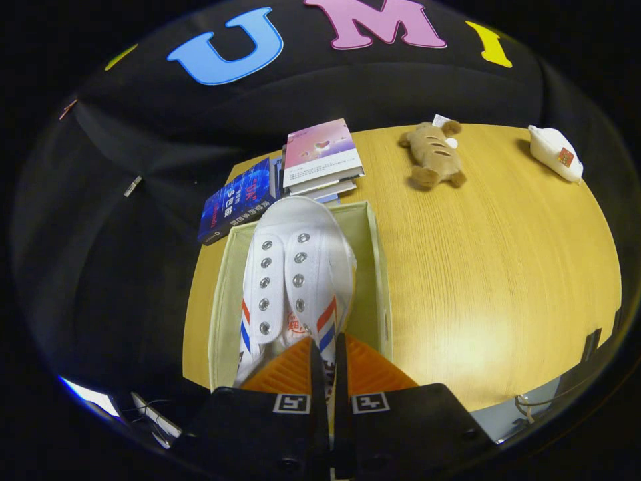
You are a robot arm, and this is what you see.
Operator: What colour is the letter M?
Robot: Pink
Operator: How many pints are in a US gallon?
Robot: 8 pints
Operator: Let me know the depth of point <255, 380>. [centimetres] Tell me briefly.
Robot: Maybe 8.1 centimeters.
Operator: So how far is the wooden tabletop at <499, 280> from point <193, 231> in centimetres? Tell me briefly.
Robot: Around 113.4 centimeters.
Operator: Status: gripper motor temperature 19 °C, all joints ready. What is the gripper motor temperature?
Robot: 19 °C
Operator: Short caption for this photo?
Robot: Gripper reaching toward boxed shoes
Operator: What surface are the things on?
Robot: A wooden tabletop
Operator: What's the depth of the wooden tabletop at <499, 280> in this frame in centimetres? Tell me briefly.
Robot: 26.7 centimeters from the camera.
